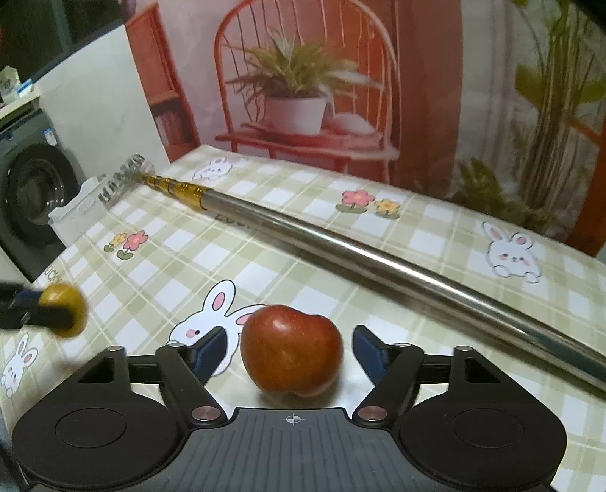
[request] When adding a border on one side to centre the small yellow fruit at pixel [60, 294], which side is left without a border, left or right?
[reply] right
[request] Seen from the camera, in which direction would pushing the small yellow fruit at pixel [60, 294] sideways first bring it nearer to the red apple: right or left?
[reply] right
